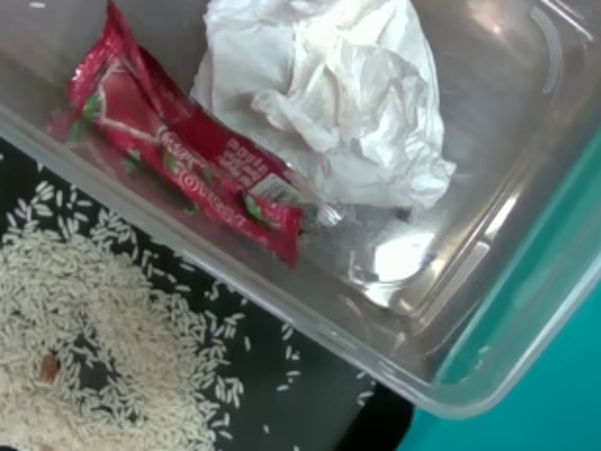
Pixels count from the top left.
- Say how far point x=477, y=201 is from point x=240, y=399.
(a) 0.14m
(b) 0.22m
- (a)
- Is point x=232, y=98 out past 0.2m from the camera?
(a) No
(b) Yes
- (b)
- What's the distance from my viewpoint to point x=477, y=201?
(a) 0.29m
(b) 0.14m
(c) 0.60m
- (a)
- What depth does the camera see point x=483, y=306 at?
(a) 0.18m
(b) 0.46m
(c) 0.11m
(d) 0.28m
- (d)
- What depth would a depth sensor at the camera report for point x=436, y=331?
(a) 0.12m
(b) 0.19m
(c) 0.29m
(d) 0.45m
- (c)
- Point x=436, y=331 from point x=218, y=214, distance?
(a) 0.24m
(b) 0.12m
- (b)
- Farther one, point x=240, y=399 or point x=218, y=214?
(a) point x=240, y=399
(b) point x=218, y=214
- (a)
